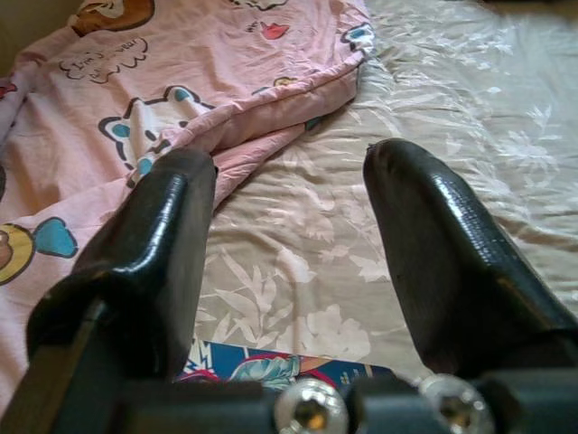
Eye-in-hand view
From the viewpoint of this photo, the surface at <520, 264> is 6.2 cm away.
The range from the camera to the surface at <119, 95> is 56.9 cm.
Depth-wise, the surface at <272, 32> exceeds the surface at <64, 164> by 26.0 cm.
Seen from the camera, the surface at <378, 119> lies at a depth of 58.7 cm.
The distance from the camera to the surface at <91, 127> is 51.3 cm.
From the lens, the surface at <312, 186> is about 49.4 cm away.
